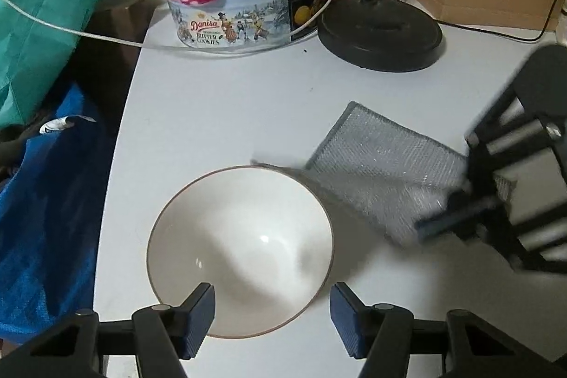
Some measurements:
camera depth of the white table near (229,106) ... 36.3 centimetres
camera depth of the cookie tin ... 37.6 centimetres
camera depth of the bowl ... 25.7 centimetres
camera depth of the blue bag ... 31.9 centimetres
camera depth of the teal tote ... 33.7 centimetres
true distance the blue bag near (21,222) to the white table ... 27.7 centimetres
